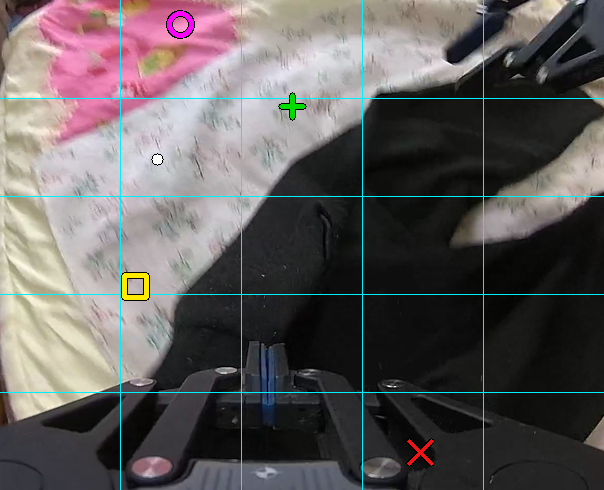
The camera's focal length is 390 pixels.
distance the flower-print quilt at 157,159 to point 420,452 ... 0.39 m
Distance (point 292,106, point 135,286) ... 0.27 m
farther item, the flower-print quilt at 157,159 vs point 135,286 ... the flower-print quilt at 157,159
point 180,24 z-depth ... 0.54 m
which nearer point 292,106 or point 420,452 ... point 420,452
